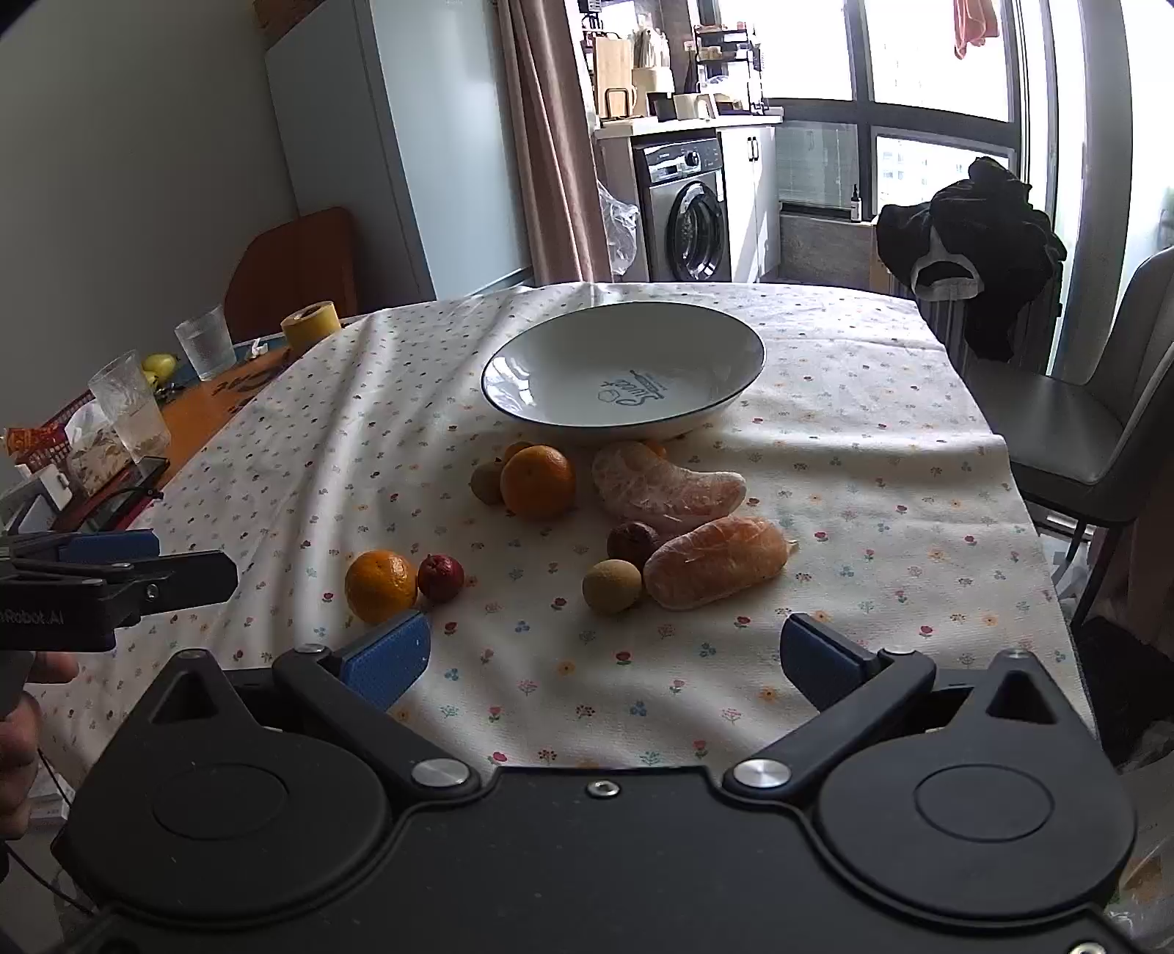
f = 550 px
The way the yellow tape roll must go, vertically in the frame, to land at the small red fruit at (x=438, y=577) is down.
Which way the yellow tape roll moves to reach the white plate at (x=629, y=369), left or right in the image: right.
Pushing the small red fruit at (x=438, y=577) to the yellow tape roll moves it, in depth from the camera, farther
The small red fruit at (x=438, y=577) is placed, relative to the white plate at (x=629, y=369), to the left in this shot.
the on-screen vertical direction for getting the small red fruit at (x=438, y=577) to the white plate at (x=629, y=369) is up
